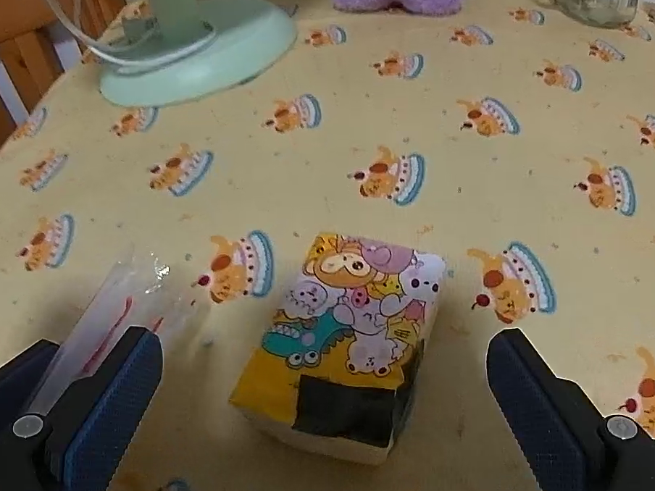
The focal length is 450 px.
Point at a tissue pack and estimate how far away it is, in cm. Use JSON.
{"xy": [349, 345], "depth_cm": 13.4}
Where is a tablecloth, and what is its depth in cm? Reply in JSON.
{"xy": [545, 164], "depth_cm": 21.4}
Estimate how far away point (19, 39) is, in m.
0.482
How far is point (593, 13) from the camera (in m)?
0.324
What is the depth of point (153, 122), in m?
0.283
